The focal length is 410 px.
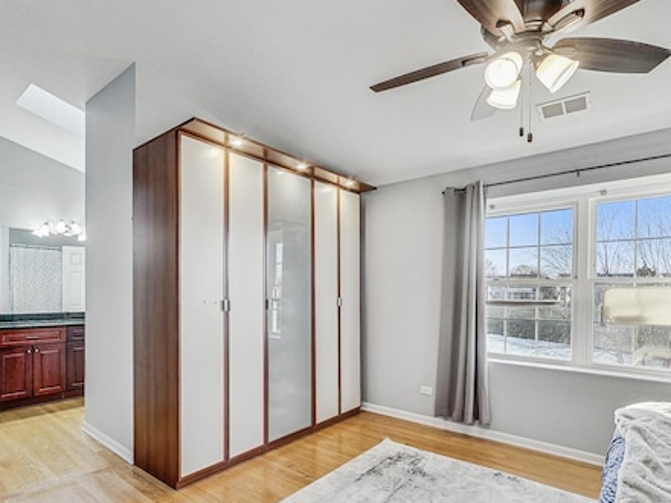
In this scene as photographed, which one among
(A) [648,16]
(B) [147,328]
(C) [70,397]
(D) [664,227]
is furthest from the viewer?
(C) [70,397]

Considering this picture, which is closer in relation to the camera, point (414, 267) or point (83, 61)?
point (83, 61)

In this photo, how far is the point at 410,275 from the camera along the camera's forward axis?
171 inches

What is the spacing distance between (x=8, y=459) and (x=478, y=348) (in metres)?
3.92

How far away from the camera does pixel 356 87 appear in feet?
9.87

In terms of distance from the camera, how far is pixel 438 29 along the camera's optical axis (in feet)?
7.93

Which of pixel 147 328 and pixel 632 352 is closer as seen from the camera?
pixel 147 328

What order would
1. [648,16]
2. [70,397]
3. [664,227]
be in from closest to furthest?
[648,16]
[664,227]
[70,397]

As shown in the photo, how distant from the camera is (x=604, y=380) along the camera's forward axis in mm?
3389

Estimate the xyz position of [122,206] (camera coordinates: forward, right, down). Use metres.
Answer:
(3.12, -1.70, -0.36)

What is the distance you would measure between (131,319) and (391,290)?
2.61m

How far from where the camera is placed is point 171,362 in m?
2.57

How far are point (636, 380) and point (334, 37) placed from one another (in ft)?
10.5

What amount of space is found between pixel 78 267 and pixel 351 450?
4246 mm

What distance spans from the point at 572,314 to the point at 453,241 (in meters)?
1.12

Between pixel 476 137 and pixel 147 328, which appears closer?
pixel 147 328

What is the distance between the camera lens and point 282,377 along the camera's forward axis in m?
3.41

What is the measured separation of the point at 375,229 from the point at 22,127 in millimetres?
4111

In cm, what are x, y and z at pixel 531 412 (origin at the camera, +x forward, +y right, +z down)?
(364, 162, 137)

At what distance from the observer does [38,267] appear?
479 cm

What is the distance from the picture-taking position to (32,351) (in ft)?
13.1

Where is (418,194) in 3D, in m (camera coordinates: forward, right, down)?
(4.37, 0.81, -0.57)

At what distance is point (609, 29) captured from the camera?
2.41 meters
